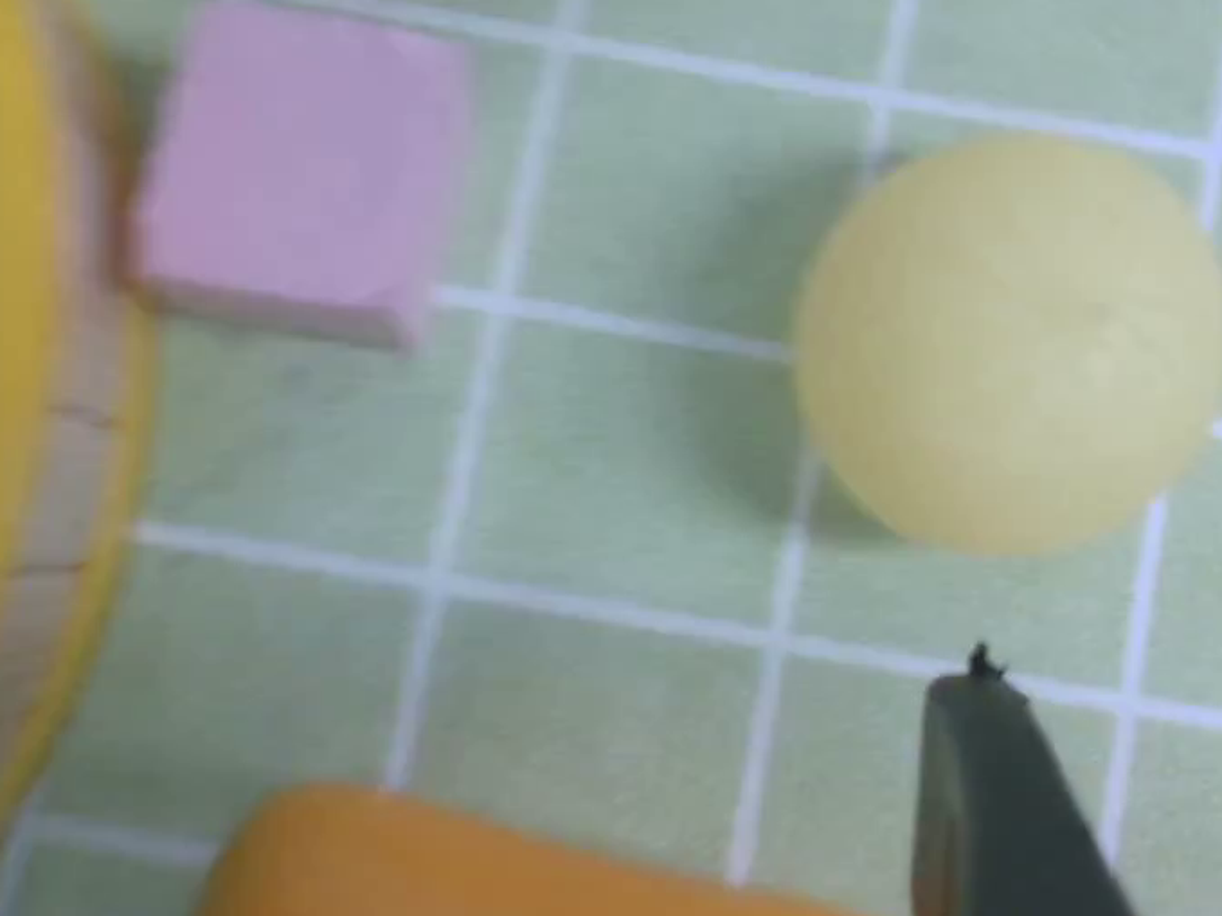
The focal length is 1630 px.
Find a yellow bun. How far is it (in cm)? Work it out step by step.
Location: (1017, 290)
Edges: (1013, 135), (1013, 553)
Size in the image = 553 - 135 = 418 px
Real size ~ 5.5 cm
Depth = focal length * real size / size in the image = 1630 * 5.5 / 418 = 21.4 cm
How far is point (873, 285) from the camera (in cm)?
21.5
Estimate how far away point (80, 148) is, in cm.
20.2
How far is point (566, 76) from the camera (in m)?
0.244
